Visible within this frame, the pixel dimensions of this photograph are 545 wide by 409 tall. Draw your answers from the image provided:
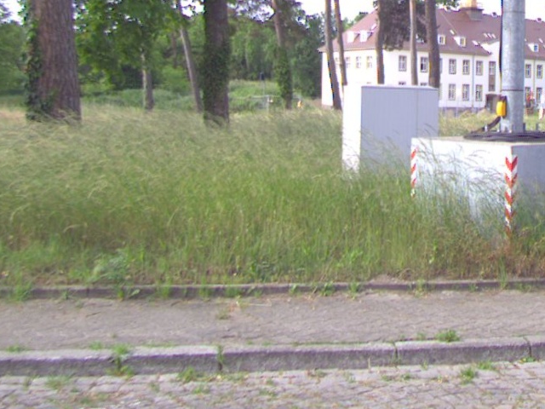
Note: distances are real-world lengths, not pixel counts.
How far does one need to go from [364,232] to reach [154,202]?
1780mm

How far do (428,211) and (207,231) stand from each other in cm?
184

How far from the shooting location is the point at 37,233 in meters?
7.29

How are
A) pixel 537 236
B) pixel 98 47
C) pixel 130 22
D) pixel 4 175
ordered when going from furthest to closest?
pixel 98 47, pixel 130 22, pixel 4 175, pixel 537 236

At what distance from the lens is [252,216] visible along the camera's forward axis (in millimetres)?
7708

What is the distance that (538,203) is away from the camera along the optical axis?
708cm

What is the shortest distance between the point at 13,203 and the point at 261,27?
188 feet

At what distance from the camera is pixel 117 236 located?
7.23 meters

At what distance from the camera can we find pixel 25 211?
7246mm

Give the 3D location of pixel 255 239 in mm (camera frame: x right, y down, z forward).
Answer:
(-120, 272, 7183)

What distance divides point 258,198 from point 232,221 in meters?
0.44

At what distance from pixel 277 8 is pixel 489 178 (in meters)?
53.0

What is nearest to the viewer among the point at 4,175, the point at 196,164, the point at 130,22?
the point at 4,175

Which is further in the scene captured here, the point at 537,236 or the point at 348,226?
the point at 348,226

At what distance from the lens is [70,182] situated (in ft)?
23.5

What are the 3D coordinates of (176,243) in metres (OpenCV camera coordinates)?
(-0.74, 0.28, 7.08)

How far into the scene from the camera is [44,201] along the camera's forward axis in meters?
7.20

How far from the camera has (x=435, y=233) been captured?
6981 mm

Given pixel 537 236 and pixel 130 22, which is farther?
pixel 130 22

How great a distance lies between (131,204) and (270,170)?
1.31 m

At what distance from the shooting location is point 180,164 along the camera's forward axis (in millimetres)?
8787

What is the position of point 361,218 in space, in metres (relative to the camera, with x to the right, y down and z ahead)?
(0.79, 0.12, 7.47)

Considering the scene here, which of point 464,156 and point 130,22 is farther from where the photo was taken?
point 130,22
